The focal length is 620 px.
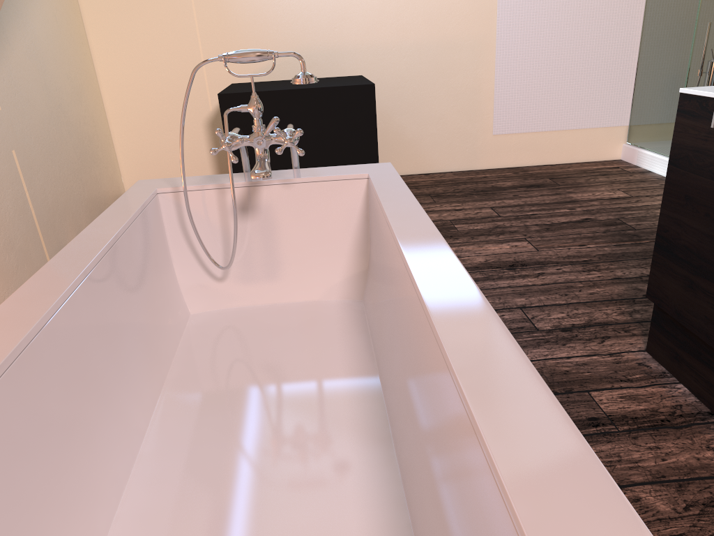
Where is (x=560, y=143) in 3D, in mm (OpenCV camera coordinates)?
(1592, -1165, 4823)

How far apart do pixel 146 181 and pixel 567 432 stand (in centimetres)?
161

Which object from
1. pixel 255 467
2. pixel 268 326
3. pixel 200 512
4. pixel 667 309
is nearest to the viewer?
pixel 200 512

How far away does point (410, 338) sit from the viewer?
3.76 feet

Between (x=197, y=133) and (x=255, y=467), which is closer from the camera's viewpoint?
(x=255, y=467)

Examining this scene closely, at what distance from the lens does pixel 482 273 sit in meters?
2.83

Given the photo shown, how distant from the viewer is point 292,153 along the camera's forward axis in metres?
1.96

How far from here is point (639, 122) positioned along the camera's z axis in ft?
15.2

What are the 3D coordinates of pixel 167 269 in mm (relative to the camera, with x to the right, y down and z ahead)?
(-552, -69, 1802)

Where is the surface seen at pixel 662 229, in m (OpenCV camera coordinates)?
(0.93, -0.19, 1.88)

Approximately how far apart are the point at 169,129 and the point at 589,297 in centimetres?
331

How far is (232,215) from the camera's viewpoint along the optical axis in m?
1.85

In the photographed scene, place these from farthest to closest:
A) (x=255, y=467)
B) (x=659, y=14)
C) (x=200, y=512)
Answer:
1. (x=659, y=14)
2. (x=255, y=467)
3. (x=200, y=512)

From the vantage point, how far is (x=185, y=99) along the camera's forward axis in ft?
5.19

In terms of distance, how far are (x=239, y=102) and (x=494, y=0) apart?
7.00ft

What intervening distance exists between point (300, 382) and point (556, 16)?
401 centimetres

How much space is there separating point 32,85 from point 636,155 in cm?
409

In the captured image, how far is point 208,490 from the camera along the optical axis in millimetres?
1146

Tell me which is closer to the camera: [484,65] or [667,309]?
[667,309]

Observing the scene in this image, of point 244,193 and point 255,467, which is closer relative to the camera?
point 255,467

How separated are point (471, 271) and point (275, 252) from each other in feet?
4.10

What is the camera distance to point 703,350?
1.77 metres

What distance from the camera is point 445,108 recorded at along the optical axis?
4.64 m
